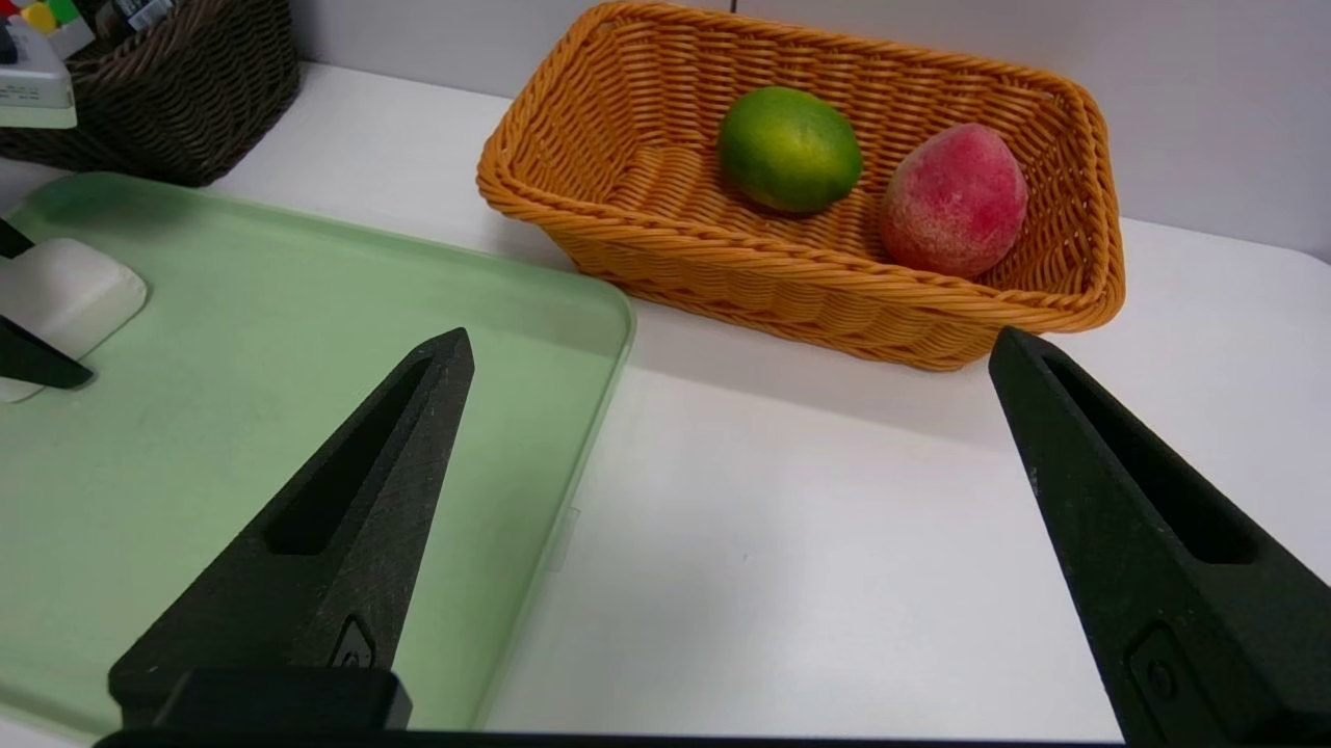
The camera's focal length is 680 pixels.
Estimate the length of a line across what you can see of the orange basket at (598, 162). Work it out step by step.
Physical size ≈ 29.1 cm
Edge pixels: (495, 132), (1120, 242)
Apparent size = √((1120 − 495)² + (242 − 132)²) = 635 px
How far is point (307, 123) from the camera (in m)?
0.471
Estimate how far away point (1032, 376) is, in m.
0.105
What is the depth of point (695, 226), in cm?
29.0
